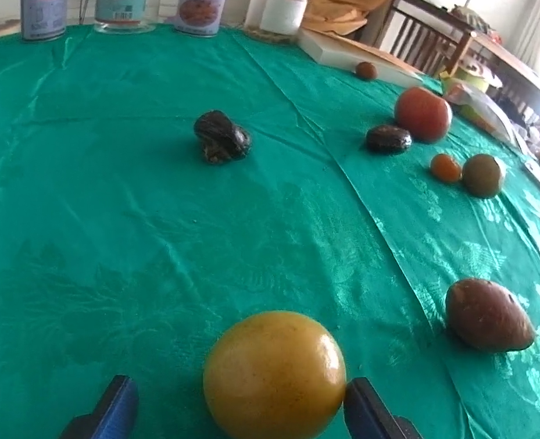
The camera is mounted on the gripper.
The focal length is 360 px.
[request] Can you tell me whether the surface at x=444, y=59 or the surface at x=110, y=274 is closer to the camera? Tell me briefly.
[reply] I'd say the surface at x=110, y=274.
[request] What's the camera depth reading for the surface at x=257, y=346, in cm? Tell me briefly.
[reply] Somewhere near 10.3 cm.
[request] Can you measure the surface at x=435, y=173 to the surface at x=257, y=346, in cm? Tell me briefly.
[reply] approx 29.3 cm
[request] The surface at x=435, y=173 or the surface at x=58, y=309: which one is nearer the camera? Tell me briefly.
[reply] The surface at x=58, y=309.
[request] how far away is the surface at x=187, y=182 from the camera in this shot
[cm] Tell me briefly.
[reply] Roughly 21.4 cm.
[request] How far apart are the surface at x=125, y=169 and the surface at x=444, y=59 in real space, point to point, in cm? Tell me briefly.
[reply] About 219.6 cm apart.
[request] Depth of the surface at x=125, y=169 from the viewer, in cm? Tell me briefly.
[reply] It's 20.8 cm away.
